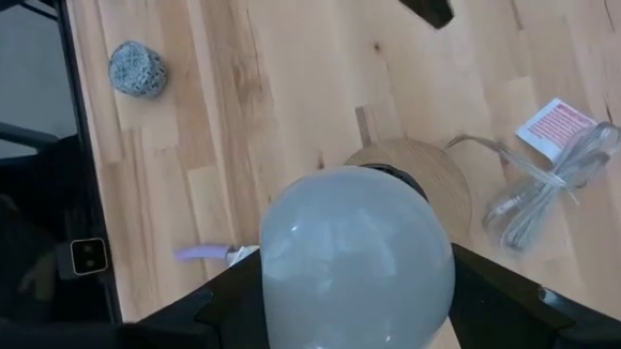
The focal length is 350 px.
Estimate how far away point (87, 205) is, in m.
0.471
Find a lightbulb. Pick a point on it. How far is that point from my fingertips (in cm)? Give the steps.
Where the fingertips would meet: at (365, 252), depth ≈ 10.9 cm
Lightbulb: at (356, 272), depth ≈ 7.8 cm
Forward = object depth - fingertip depth = 7.8 - 10.9 = -3.1 cm
Right of the fingertips ≈ -0.5 cm
Down from the fingertips ≈ -0.1 cm
Straight-line distance = √(forward² + right² + down²) = √((-3.1)² + (-0.5)² + (-0.1)²) = 3.1 cm
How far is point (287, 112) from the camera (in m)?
0.401
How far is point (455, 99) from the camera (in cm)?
35.3
